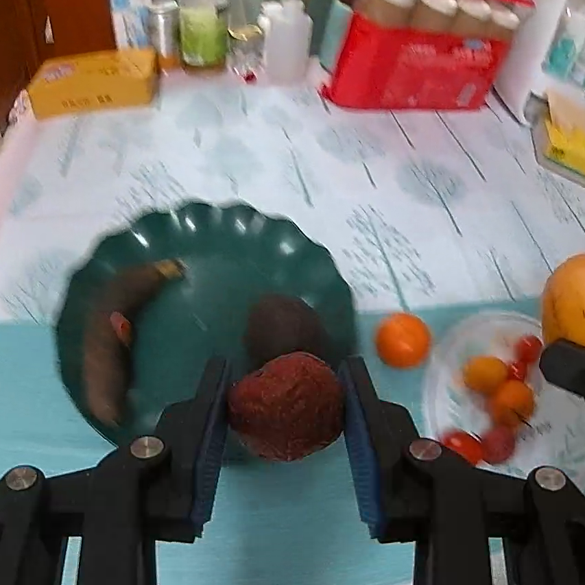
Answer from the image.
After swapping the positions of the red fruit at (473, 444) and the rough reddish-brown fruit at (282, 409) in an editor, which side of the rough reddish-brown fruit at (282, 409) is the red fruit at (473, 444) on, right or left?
Left
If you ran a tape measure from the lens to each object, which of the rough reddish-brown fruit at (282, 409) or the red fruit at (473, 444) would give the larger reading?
The red fruit
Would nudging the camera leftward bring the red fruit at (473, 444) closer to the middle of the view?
No
